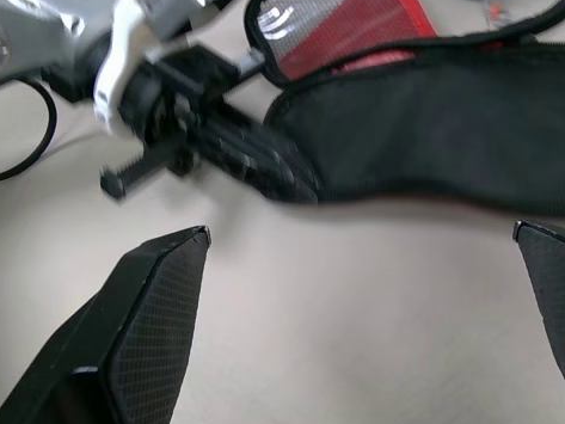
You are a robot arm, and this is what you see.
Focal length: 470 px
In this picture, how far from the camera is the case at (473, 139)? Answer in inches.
10.0 in.
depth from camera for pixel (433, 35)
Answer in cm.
31.2 cm.
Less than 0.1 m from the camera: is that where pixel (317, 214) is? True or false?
False.
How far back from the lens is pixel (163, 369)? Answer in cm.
7.8 cm.
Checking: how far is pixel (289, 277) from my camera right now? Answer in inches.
9.2 in.
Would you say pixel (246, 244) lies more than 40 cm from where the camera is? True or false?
False.
